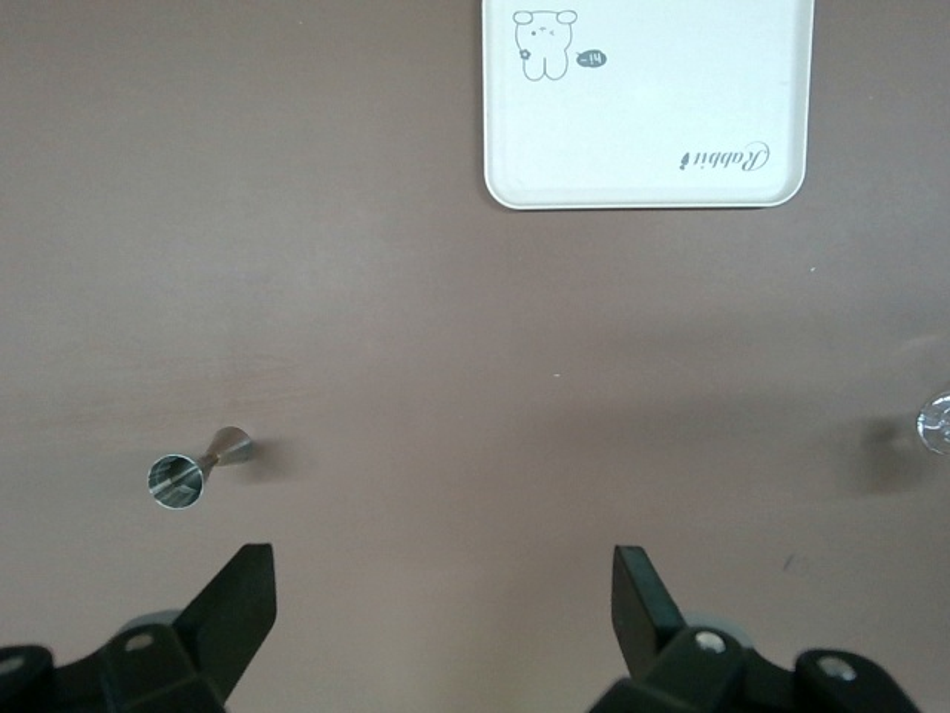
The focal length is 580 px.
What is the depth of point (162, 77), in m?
0.546
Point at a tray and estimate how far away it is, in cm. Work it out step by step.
Pixel: (647, 150)
Opposite edges: (483, 105), (808, 105)
Apparent size = 808 − 483 = 325 px
Actual size ≈ 31.2 cm
Distance from the camera = focal length × actual size ÷ apparent size = 580 × 31.2 ÷ 325 = 55.7 cm
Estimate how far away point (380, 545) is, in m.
0.606
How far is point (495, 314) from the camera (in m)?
0.575
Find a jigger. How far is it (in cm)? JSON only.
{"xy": [195, 471], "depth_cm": 50.3}
